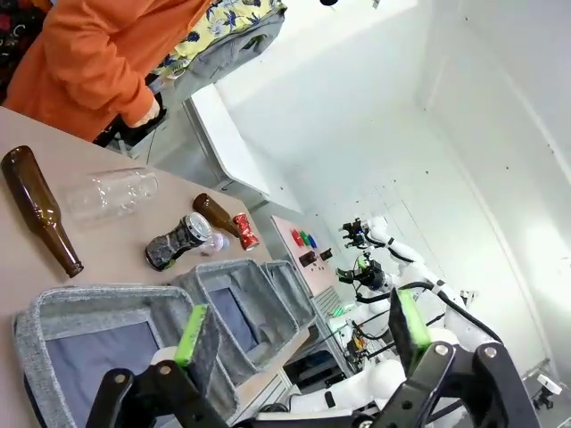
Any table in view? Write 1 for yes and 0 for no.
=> 1
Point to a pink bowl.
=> There isn't a pink bowl in this view.
